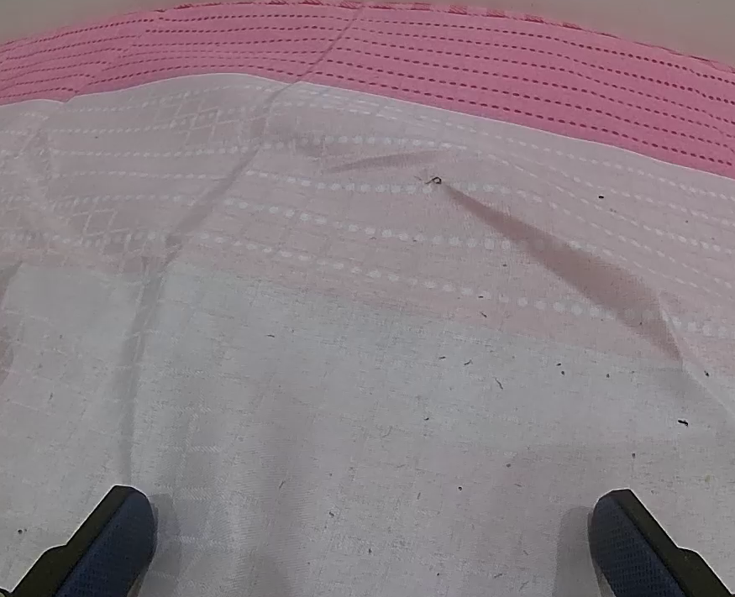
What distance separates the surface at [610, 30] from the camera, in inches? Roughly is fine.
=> 12 in
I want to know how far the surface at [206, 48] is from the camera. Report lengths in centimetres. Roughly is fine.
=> 29 cm
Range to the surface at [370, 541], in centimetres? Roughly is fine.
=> 10 cm
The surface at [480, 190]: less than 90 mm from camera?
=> no
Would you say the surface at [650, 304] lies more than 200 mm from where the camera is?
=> no
